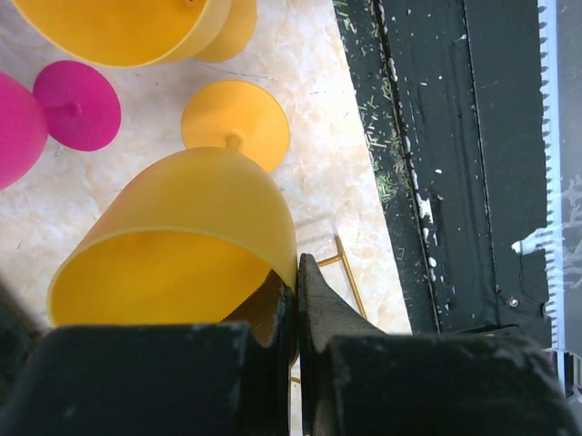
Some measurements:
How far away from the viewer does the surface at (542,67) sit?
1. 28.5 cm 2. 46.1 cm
1. 28.5 cm
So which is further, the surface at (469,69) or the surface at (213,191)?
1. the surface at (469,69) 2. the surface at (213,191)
1. the surface at (469,69)
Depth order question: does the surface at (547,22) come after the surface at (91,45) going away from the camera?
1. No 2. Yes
2. Yes
